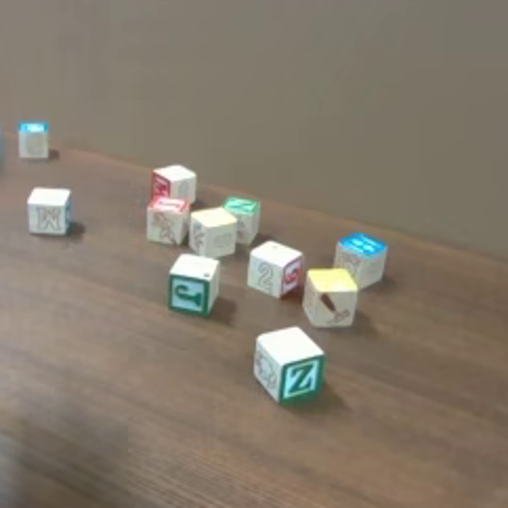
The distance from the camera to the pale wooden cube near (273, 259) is five hundred three millimetres.
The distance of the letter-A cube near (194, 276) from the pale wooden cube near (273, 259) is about sixty-five millimetres.
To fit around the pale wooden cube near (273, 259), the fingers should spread forty millimetres.
